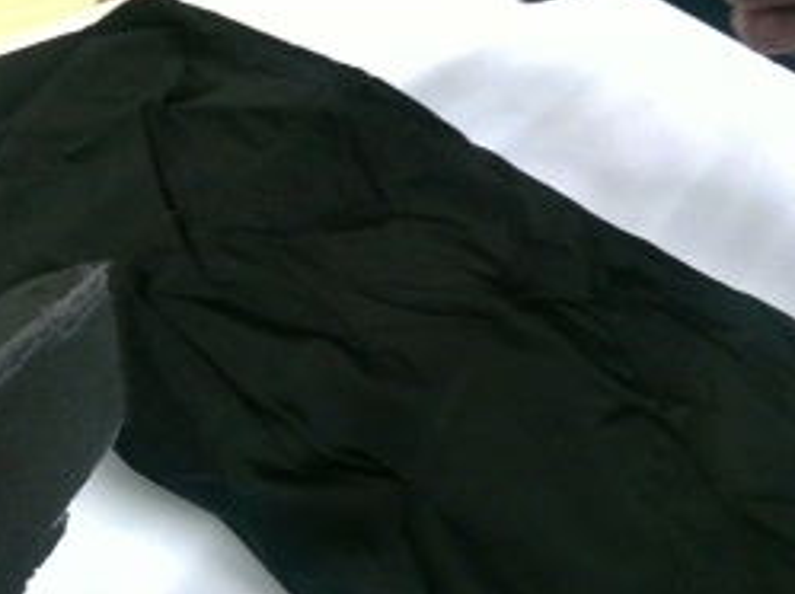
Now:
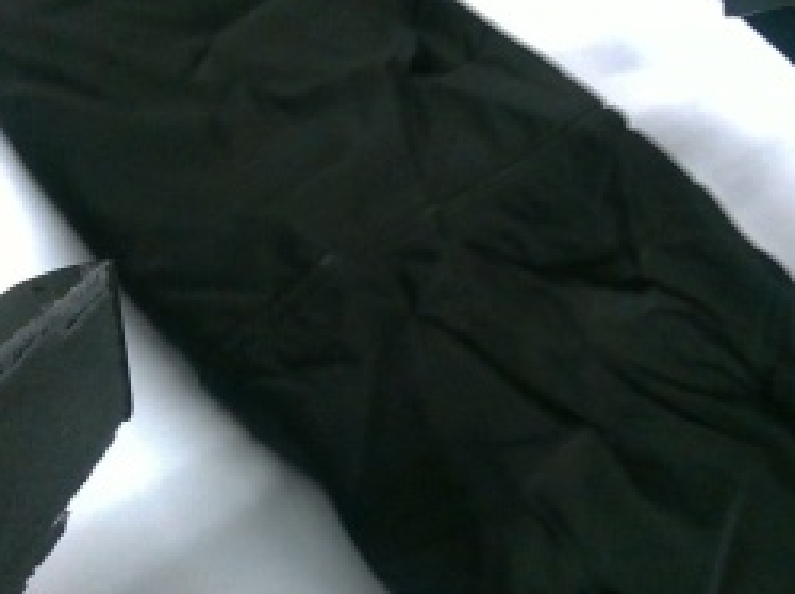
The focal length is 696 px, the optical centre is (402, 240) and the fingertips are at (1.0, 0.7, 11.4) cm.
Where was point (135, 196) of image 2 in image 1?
out of view
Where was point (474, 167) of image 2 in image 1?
[227, 167]
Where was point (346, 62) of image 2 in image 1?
[124, 106]
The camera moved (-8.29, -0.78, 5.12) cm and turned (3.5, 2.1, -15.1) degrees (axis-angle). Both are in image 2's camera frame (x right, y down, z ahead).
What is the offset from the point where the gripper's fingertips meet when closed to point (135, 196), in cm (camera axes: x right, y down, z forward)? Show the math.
In image 1: out of view, so can't triangulate
Estimated depth ≈ 15.3 cm
Right of the camera = (x - centre x) × depth / focal length = (135 - 402) × 15.3 / 696 = -5.9 cm
Down from the camera = (y - centre y) × depth / focal length = (196 - 240) × 15.3 / 696 = -1.0 cm
Offset = (right, down, depth) - fingertips = (-5.9, -1.0, 15.3) - (1.0, 0.7, 11.4) = (-6.9, -1.7, 3.9) cm
Is that point where the fingertips would close? no
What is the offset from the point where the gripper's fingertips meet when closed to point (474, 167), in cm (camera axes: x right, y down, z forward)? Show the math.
In image 1: (227, 167)
Lens distortion: small
With the camera's turn undone = (227, 167) rotated by (-3.5, -2.1, 15.1) degrees = (221, 162)
Disparity in x = 221 - 474 = -253 px
Pixels from centre = 221 - 402 = -181 px
Depth = (focal length × move right - pixels from centre × move ahead) / disparity = (696 × (-8.29) - (-181) × 5.12) / (-253) = (-5769.84 - (-926.72)) / (-253) = -4843.12 / (-253) = 19.1 cm
Right of the camera = (x - centre x) × depth / focal length = (474 - 402) × 19.1 / 696 = 2.0 cm
Down from the camera = (y - centre y) × depth / focal length = (167 - 240) × 19.1 / 696 = -2.0 cm
Offset = (right, down, depth) - fingertips = (2.0, -2.0, 19.1) - (1.0, 0.7, 11.4) = (1.0, -2.7, 7.7) cm
Is that point where the fingertips would close? no
